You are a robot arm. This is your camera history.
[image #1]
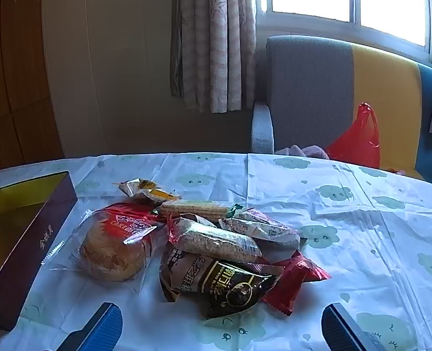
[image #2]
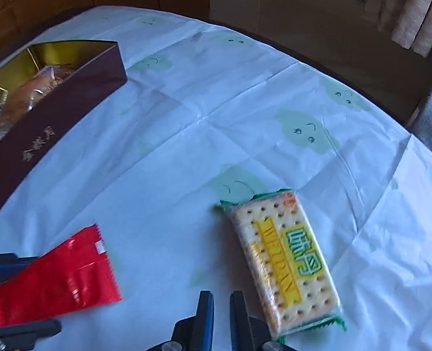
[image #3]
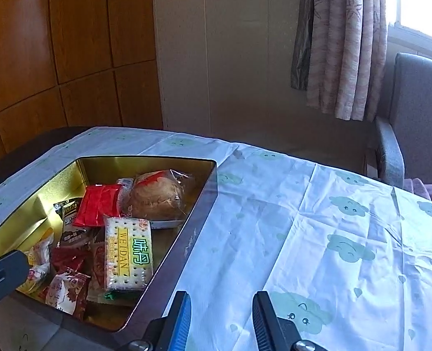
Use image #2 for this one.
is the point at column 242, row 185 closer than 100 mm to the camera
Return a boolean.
false
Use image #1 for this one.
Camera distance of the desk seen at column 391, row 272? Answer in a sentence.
The distance between the lens and the desk seen at column 391, row 272 is 229 mm.
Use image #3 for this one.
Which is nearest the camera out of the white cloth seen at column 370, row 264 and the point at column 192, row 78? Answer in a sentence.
Measured from the camera, the closer of the white cloth seen at column 370, row 264 and the point at column 192, row 78 is the white cloth seen at column 370, row 264.
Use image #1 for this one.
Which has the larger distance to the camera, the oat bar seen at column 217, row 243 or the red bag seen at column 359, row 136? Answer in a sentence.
As for the oat bar seen at column 217, row 243 and the red bag seen at column 359, row 136, the farther away is the red bag.
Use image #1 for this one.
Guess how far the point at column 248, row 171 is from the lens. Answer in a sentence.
The estimated depth of the point at column 248, row 171 from the camera is 458 mm.
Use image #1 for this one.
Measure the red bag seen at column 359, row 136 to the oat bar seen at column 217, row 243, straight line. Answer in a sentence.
The actual distance between the red bag seen at column 359, row 136 and the oat bar seen at column 217, row 243 is close to 646 mm.
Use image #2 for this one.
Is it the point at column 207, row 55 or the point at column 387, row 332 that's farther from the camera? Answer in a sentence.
As for the point at column 207, row 55 and the point at column 387, row 332, the farther away is the point at column 207, row 55.
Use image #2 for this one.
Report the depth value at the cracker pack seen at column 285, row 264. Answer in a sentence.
The range from the camera to the cracker pack seen at column 285, row 264 is 141 mm.
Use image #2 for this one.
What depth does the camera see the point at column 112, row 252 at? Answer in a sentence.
The camera's distance to the point at column 112, row 252 comes out to 164 mm.
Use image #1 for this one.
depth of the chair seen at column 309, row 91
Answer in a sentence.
The chair seen at column 309, row 91 sits 1014 mm from the camera.
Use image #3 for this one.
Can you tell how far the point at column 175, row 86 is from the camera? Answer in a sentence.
The point at column 175, row 86 is at a depth of 1729 mm.
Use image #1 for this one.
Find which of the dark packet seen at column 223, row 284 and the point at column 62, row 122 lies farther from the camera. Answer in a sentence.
Between the point at column 62, row 122 and the dark packet seen at column 223, row 284, the one that lies farther from the camera is the point at column 62, row 122.
